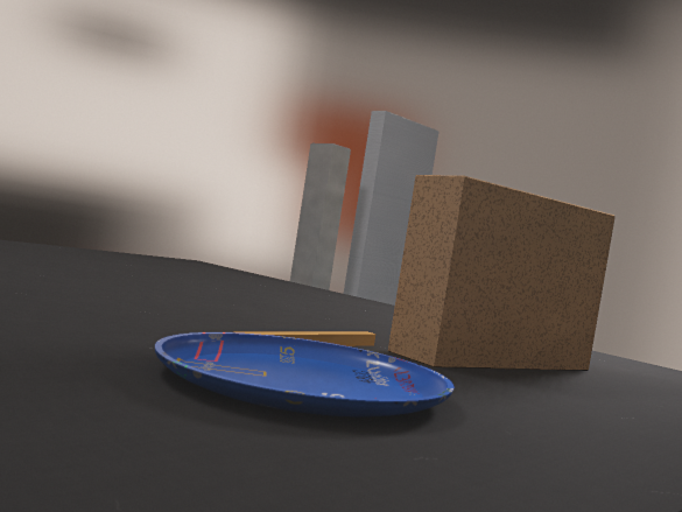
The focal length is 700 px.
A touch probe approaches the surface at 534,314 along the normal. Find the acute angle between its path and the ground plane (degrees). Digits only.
0

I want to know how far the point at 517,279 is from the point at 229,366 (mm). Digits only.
238

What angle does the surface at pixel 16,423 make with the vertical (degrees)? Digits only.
90

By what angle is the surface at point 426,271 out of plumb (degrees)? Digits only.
0

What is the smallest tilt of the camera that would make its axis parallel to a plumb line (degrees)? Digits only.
89

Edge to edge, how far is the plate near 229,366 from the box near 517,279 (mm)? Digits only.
67

